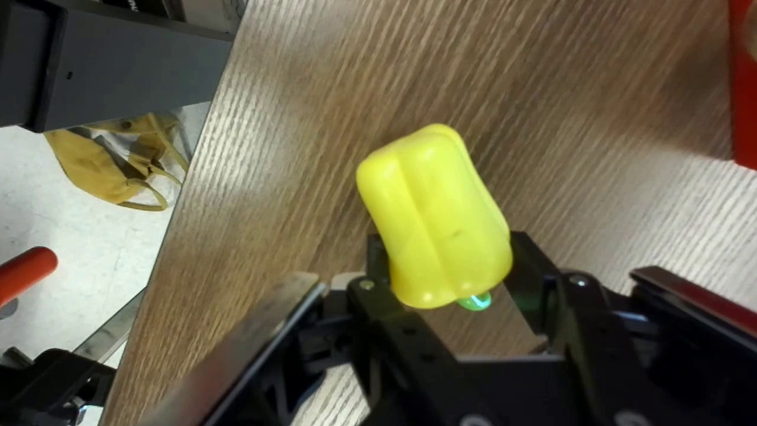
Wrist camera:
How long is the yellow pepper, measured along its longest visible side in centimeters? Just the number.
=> 6.4
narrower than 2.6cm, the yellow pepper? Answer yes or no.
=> No
